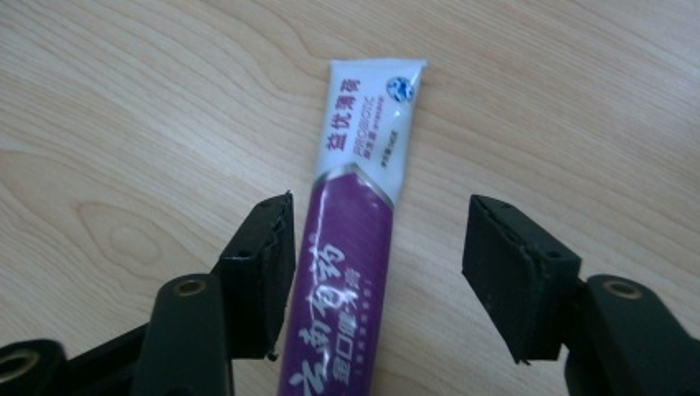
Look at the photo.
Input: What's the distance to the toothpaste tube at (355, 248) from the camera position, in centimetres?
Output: 13.2 centimetres
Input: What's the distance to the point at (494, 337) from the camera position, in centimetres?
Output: 14.3 centimetres
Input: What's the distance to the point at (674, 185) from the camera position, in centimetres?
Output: 16.2 centimetres
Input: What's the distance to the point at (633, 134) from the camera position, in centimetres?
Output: 17.0 centimetres
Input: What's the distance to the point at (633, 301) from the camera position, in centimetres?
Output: 6.2 centimetres
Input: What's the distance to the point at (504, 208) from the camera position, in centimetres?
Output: 9.1 centimetres
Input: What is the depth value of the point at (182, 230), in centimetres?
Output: 15.5 centimetres
